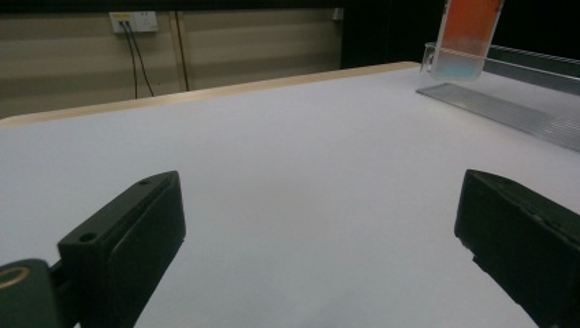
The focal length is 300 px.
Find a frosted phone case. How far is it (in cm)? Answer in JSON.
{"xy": [469, 15], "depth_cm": 39.6}
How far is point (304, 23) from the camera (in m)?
1.672
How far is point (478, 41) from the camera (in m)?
0.411
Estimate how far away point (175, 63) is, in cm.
140.1
